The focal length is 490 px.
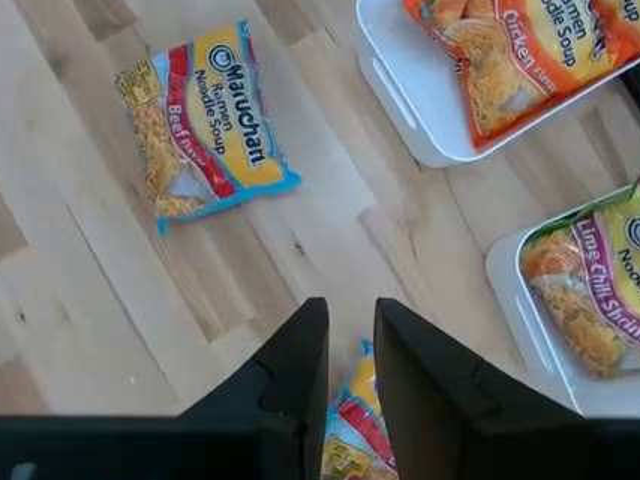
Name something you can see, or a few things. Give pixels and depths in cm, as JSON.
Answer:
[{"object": "beef packet", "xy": [209, 120], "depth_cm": 35.7}, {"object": "trays", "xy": [399, 90], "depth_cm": 32.9}, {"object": "orange chicken packets", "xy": [511, 39], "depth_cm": 33.8}]

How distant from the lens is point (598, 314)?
343 millimetres

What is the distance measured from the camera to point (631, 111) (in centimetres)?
40.8

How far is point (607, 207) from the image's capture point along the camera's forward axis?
0.32 meters

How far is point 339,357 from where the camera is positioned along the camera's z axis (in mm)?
392

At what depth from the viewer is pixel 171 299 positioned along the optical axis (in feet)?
1.28

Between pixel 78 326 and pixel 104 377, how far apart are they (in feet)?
0.15

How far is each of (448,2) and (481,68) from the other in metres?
0.05

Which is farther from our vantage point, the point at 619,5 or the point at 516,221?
the point at 516,221

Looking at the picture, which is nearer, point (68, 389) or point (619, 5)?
point (619, 5)

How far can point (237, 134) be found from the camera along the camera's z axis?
35.5 cm

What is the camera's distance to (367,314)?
0.40 metres

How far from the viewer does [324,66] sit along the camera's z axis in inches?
15.88

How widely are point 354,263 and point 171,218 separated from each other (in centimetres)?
15.3

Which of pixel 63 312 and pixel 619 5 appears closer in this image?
pixel 619 5

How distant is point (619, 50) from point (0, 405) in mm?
537

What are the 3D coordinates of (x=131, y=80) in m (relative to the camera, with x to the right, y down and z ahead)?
(-0.142, -0.120, 0.359)

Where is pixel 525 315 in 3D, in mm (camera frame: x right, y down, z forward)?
(145, 53, 346)
